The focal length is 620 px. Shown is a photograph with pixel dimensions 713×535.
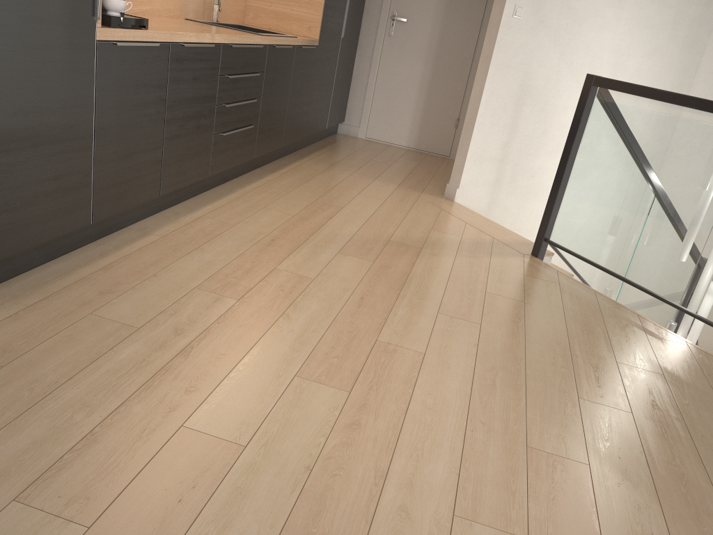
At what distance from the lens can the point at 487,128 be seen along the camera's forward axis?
418 centimetres

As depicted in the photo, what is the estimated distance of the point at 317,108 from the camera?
4.96m

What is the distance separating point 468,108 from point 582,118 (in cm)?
110

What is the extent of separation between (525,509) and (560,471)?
0.22 m

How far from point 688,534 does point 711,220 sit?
157 centimetres

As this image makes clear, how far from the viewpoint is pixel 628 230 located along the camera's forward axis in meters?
3.01

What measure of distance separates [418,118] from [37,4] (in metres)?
4.22

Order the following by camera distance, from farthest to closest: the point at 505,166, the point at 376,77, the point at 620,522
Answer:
the point at 376,77 > the point at 505,166 > the point at 620,522

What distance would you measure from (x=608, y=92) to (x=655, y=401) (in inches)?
63.6

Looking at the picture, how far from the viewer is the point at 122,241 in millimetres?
2625

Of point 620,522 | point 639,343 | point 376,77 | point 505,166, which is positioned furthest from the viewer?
point 376,77

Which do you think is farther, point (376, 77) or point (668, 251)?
point (376, 77)

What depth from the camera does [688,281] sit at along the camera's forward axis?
9.09 feet

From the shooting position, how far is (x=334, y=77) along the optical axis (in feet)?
17.1

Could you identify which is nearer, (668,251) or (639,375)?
(639,375)

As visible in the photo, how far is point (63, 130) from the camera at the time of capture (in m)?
2.14

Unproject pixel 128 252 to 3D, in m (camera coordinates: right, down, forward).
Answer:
(-0.93, -0.06, 2.53)

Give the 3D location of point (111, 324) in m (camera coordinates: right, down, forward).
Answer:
(-0.79, 0.19, 1.99)

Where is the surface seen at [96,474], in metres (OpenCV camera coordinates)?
(-0.59, 0.47, 1.40)

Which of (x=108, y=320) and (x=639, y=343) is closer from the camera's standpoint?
(x=108, y=320)

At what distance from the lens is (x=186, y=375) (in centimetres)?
181

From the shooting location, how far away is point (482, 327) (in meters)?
2.50

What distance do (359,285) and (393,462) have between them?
1.12 meters
